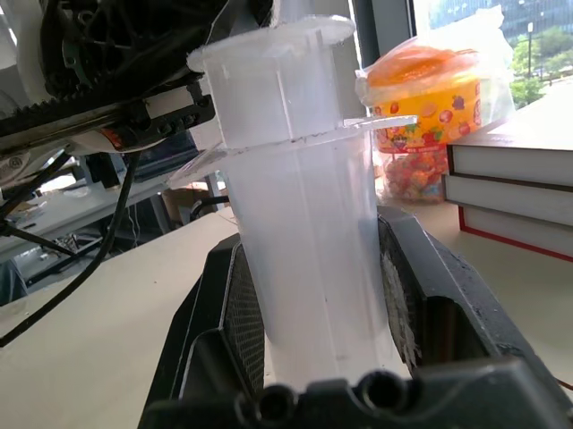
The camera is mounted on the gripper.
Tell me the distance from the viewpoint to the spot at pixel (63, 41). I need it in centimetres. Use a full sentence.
Seen from the camera, the spot at pixel (63, 41) lies at a depth of 10.8 centimetres.
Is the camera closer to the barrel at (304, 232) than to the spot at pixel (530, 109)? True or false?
true
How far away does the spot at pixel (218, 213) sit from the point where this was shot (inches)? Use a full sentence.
In camera coordinates, the spot at pixel (218, 213) has a depth of 28.0 inches.
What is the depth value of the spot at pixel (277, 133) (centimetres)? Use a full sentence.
The range from the camera to the spot at pixel (277, 133) is 7.4 centimetres.
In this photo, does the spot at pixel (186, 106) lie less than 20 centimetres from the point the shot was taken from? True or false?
true
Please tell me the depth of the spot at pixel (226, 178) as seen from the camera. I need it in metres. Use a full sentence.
The distance from the camera to the spot at pixel (226, 178) is 0.080 metres.
